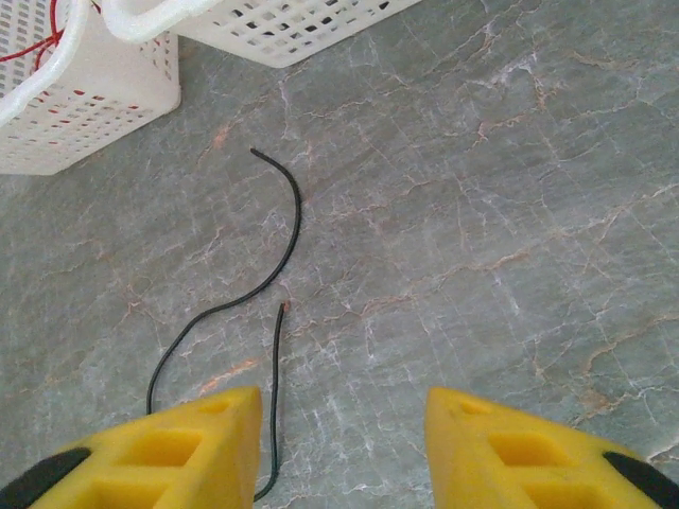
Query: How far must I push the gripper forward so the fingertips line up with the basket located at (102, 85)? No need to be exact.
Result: Around 23 cm
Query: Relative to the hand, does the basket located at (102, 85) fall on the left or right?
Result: Left
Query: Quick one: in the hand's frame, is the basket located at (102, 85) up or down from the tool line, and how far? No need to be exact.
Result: 5 cm up
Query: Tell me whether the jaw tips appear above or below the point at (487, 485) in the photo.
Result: Above
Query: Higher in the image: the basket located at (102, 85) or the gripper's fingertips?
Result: The basket located at (102, 85)
